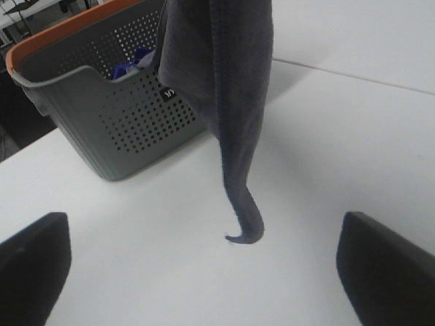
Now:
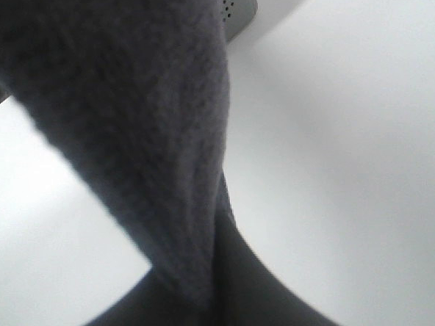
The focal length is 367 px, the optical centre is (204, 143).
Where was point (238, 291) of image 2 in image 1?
on the gripper
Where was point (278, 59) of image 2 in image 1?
[279, 122]
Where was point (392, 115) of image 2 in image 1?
[367, 169]
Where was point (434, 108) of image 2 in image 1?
[397, 166]
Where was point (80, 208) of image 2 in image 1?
[109, 229]
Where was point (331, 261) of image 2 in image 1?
[322, 272]
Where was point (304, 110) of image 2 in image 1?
[300, 161]
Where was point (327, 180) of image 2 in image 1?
[318, 213]
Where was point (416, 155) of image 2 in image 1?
[384, 198]
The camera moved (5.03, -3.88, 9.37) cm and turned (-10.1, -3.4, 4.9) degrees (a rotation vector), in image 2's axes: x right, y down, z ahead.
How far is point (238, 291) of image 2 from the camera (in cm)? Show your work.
Match in image 1: it moves with the camera, so can't triangulate
Depth by eye ≈ 7.3 cm
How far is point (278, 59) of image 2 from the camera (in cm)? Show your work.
Match in image 1: (279, 122)
Lens distortion: small
With the camera's turn undone = (279, 122) rotated by (10.1, 3.4, -4.9) degrees = (299, 47)
Disparity in x = 299 − 278 = 21 px
Pixels from centre = 299 − 204 = 95 px
Depth = (focal length × move right − pixels from centre × move ahead) ÷ disparity = (367 × 5.03 − 95 × 9.37) ÷ 21 = (1846.01 − 890.15) ÷ 21 = 955.86 ÷ 21 = 45.5 cm
